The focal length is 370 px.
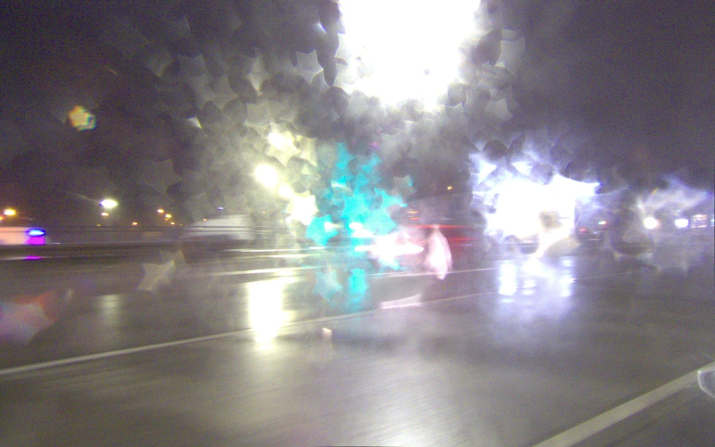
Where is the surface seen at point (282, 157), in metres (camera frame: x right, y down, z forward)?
(-2.96, -2.51, 13.94)

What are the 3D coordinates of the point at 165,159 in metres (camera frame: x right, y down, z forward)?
(-6.49, -2.14, 12.23)

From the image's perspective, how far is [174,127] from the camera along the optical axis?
11902mm

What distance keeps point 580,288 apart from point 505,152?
41.9 ft

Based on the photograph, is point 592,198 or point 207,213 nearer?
point 207,213

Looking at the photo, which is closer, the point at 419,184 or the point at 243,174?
the point at 243,174

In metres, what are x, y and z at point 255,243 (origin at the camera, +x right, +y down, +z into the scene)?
(-3.52, 0.55, 12.30)

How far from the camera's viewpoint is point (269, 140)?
13624 mm

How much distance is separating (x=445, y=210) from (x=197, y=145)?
29760 mm

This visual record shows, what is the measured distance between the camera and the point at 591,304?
6.75 metres

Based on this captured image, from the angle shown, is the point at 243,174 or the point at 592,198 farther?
the point at 592,198

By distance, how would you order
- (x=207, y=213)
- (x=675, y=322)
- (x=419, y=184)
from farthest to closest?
(x=419, y=184)
(x=207, y=213)
(x=675, y=322)

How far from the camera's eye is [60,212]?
12.4 meters

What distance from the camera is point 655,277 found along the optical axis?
10194 mm

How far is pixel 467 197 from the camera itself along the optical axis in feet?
125

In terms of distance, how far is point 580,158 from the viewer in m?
26.9

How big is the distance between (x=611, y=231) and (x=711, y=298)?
20.9m

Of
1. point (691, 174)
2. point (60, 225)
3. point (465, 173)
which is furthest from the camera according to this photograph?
point (691, 174)

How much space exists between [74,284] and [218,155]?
685 centimetres

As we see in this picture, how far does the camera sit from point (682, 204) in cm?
3154

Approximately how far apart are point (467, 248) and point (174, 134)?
10.6 metres

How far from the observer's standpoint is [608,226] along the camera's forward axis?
3095 cm

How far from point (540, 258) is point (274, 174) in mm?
11363
